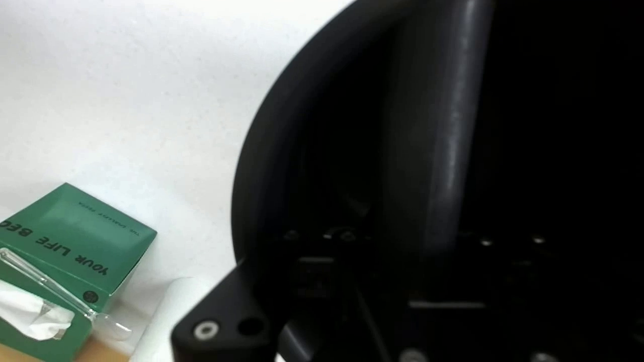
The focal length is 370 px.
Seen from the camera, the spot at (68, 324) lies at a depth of 0.344 m.
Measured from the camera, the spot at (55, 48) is 0.367 m away.
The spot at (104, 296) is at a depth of 0.340 m.
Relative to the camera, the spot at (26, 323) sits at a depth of 0.330 m.
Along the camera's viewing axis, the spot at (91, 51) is 0.369 m out.
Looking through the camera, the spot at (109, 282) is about 0.349 m away.
